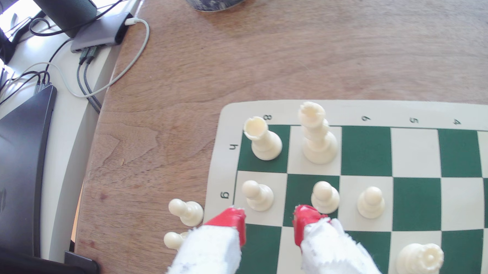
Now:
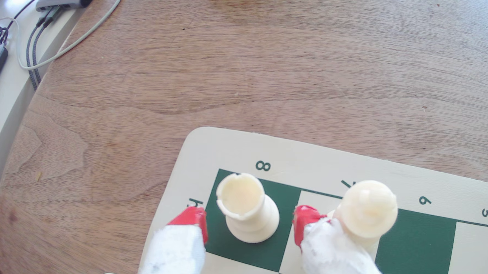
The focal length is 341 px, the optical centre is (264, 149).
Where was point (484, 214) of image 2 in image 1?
[412, 121]
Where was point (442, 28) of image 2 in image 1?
[370, 7]
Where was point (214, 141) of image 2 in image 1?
[237, 110]
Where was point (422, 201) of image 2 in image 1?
[364, 119]
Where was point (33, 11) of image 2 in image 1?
[67, 54]
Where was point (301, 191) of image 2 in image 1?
[291, 126]
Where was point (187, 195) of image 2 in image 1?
[228, 143]
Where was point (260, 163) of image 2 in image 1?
[266, 116]
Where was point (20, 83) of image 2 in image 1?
[80, 108]
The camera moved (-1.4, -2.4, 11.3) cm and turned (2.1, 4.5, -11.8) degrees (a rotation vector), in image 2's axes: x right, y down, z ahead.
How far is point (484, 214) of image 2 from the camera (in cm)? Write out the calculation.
Match in image 1: (412, 121)
Lens distortion: too large to triangulate
Depth: about 12.6 cm
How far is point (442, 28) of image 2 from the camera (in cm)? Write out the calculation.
Match in image 1: (370, 7)
Lens distortion: too large to triangulate
Depth: about 17.7 cm
